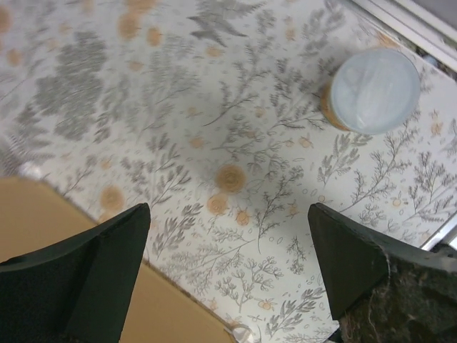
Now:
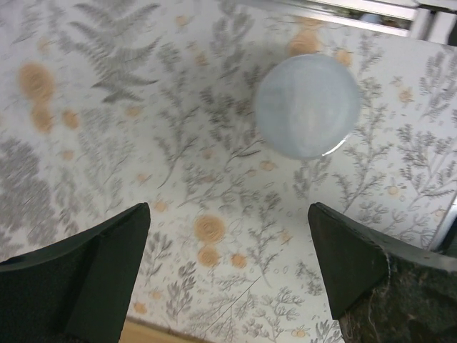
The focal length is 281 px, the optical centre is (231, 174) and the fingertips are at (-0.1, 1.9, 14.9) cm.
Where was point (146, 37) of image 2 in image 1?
out of view
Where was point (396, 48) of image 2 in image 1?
[444, 88]
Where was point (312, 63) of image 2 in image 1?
[395, 58]
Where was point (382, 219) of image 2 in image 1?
[378, 224]
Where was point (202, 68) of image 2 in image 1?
[288, 42]
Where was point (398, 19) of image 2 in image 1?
[450, 70]
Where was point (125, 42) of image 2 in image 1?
out of view
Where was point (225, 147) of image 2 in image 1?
[277, 113]
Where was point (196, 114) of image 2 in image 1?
[265, 76]
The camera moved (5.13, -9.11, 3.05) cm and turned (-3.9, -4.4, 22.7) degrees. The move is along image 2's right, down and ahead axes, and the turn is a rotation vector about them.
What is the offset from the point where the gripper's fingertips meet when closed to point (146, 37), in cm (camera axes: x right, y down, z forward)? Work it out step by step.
Same point in image 1: out of view, so can't triangulate
Depth: about 28.7 cm
Right of the camera: about -8.7 cm
Down from the camera: about -14.2 cm
Offset = (right, down, depth) - fingertips = (-8.7, -14.2, 28.7) - (-0.1, 1.9, 14.9) = (-8.6, -16.1, 13.8) cm
If I closed now, would that point be between the fingertips? no
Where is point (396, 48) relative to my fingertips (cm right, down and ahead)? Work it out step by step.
Same point in image 1: (444, 88)
Lens distortion: small
Without the rotation = (444, 88) rotated by (3.9, 4.4, -22.7) degrees = (428, -27)
Shift in y = -27 - 48 = -75 px
Pixels from centre = -27 - 174 = -201 px
Depth = (focal length * move down - pixels from centre * move ahead) / shift = (281 * (-9.11) - (-201) * 3.05) / (-75) = (-2559.91 - (-613.05)) / (-75) = -1946.86 / (-75) = 26.0 cm
Right of the camera: about 15.6 cm
Down from the camera: about -11.9 cm
Offset = (right, down, depth) - fingertips = (15.6, -11.9, 26.0) - (-0.1, 1.9, 14.9) = (15.7, -13.8, 11.1) cm
If I closed now, would that point be between the fingertips? no
